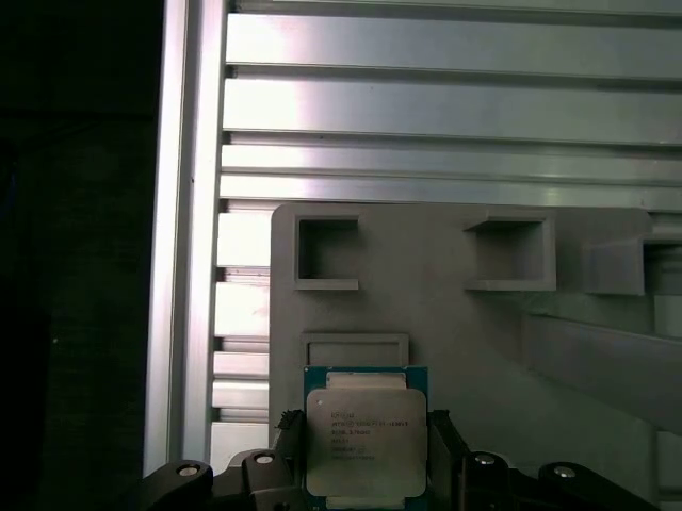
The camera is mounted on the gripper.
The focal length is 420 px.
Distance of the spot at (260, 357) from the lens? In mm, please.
241 mm.
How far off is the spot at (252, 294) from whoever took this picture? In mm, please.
242 mm.
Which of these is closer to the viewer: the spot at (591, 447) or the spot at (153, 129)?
The spot at (591, 447).
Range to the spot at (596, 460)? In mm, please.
235 mm.
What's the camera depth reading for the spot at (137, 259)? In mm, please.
1066 mm.
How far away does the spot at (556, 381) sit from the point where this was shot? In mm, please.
236 mm.
